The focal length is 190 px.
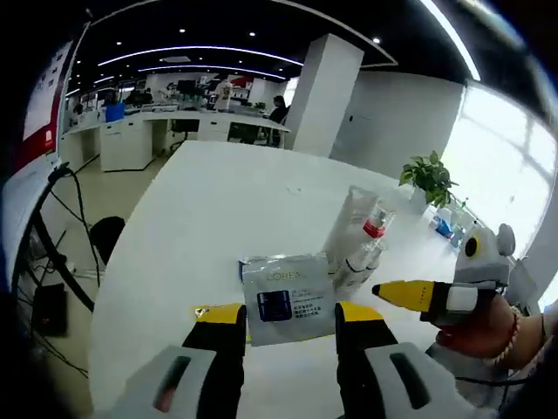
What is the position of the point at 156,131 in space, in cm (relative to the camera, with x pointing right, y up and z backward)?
(-197.0, 134.5, -201.1)

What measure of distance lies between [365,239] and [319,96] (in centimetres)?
268.1

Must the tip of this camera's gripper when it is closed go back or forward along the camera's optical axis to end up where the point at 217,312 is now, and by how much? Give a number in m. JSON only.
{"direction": "back", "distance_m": 0.033}

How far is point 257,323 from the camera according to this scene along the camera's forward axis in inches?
4.19

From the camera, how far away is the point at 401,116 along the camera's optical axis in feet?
6.826

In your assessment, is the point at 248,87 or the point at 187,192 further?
the point at 248,87

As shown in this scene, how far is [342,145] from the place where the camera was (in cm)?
324.6

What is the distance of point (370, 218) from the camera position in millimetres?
269

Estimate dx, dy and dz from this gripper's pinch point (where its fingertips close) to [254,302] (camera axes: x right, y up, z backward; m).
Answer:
(-0.019, -0.004, 0.012)

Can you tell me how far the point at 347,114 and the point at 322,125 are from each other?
1084mm

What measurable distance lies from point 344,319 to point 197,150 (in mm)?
878

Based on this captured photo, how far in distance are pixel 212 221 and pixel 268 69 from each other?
630.8cm

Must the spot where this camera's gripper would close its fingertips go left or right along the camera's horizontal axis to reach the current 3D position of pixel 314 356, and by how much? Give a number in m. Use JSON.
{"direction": "right", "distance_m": 0.040}

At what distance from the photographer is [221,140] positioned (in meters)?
2.035

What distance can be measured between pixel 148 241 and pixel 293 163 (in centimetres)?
75.2

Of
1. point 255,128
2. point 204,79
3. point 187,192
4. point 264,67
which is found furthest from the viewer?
point 264,67

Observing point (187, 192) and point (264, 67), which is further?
point (264, 67)

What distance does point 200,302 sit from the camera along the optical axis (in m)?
0.224

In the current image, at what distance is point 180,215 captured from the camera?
1.191 feet

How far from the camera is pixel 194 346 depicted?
2.42 inches

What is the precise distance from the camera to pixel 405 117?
6.603 ft

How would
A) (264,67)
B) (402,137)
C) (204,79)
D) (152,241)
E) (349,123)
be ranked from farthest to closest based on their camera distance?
(264,67)
(204,79)
(349,123)
(402,137)
(152,241)

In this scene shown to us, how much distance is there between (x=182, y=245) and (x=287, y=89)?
6099 mm

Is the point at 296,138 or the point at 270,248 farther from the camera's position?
the point at 296,138

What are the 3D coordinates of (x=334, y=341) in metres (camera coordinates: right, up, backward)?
(0.070, -0.180, -0.225)

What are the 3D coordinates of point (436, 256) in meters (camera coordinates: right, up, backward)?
(0.570, -0.135, -0.525)

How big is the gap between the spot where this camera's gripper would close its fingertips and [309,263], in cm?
2.7
